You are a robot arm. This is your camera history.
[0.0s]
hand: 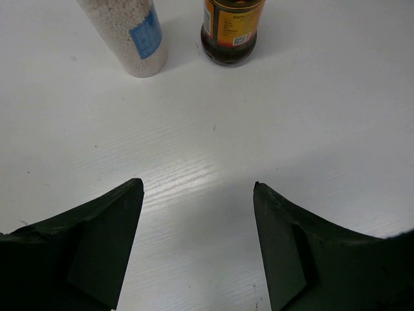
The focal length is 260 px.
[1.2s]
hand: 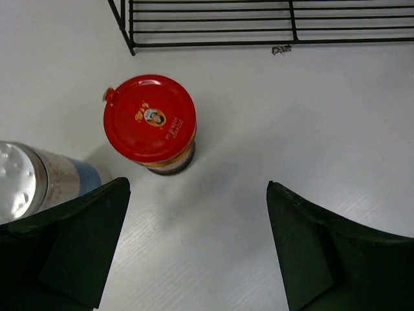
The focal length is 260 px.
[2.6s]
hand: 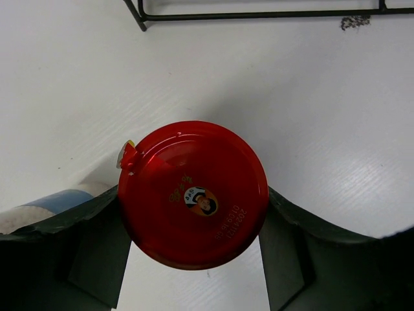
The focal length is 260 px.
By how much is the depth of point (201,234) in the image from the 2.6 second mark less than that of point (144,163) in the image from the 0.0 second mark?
26.2 centimetres
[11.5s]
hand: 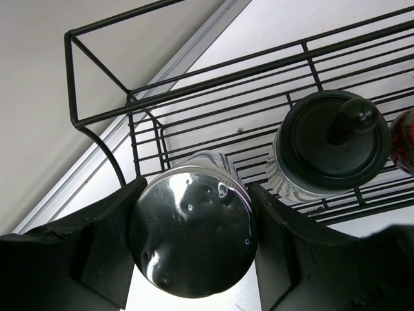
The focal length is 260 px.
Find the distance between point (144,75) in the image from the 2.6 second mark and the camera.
approximately 23.9 centimetres
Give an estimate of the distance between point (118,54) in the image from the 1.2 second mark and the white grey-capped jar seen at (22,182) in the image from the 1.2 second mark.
approximately 22.8 centimetres
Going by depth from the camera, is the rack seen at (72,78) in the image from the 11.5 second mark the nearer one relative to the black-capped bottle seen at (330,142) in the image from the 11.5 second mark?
no
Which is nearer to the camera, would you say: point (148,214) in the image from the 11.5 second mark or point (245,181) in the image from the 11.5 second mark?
point (148,214) in the image from the 11.5 second mark
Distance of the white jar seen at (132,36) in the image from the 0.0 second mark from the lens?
approximately 22.9 centimetres
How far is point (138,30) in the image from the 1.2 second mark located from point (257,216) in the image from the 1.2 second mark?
approximately 28.4 centimetres
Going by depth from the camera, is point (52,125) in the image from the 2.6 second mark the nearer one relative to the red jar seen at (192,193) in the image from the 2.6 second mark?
no
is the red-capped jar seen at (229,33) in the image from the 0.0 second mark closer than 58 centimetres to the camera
yes
